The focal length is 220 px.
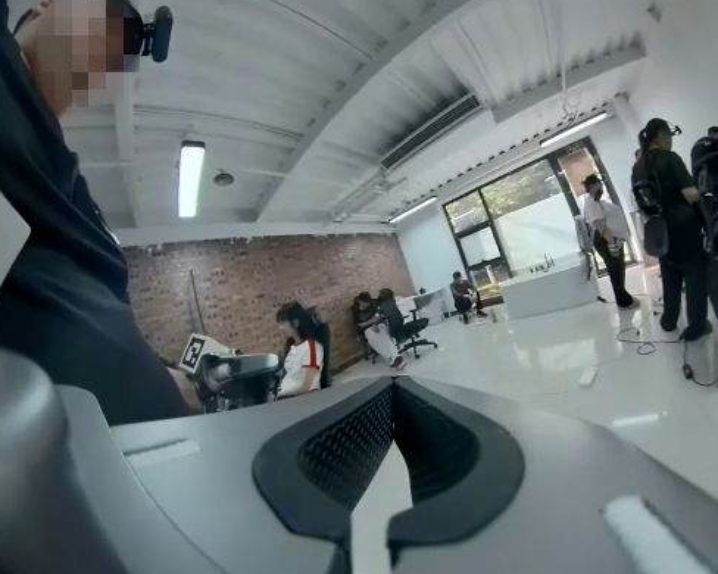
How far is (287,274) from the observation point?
3.474m

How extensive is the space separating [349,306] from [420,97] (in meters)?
3.352

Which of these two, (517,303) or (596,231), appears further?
(517,303)

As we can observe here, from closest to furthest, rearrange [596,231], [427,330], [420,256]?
[596,231]
[427,330]
[420,256]

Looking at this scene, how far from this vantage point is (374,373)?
300.6 centimetres

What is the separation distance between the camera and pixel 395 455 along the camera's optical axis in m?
1.301

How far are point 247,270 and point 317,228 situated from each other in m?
1.483

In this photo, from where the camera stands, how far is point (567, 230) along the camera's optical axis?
285.7cm

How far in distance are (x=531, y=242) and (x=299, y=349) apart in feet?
14.153

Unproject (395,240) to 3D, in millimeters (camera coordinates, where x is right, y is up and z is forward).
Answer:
(896, 1170, 5450)

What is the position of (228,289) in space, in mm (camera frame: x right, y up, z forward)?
(-1740, -51, 2847)

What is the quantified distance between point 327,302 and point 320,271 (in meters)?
0.546

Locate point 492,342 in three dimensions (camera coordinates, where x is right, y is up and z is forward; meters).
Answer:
(1.657, -0.737, 2.476)

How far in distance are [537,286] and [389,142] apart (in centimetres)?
285.0

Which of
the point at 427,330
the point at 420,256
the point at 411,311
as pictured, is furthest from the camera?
the point at 420,256

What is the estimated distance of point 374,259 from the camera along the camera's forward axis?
479.3cm

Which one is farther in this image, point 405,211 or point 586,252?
point 405,211

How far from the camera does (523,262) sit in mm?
3604

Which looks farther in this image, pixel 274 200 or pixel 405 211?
pixel 405 211

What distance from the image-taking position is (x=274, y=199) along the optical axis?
2.832 meters

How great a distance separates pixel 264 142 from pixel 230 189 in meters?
0.913

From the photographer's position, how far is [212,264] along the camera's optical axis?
9.078ft

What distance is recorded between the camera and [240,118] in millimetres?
1578
